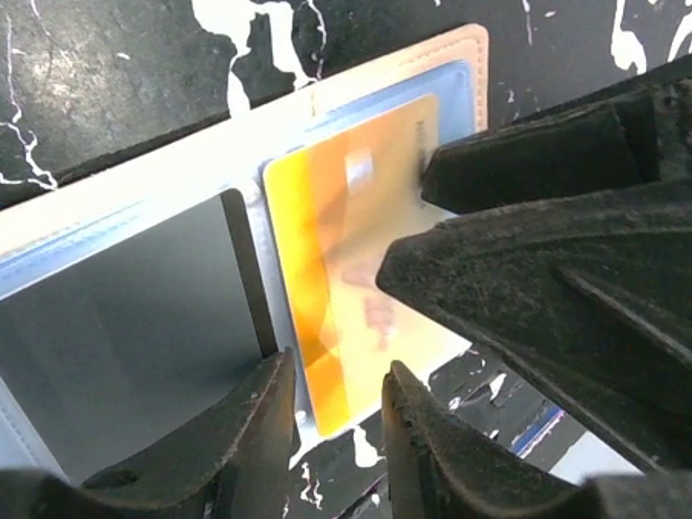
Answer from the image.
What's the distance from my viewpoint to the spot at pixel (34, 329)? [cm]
10 centimeters
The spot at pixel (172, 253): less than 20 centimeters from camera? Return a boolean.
true
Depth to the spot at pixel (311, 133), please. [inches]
5 inches
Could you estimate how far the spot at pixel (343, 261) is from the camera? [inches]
6 inches
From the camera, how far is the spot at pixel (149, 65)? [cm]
11 centimeters
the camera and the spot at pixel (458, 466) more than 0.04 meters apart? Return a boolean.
true
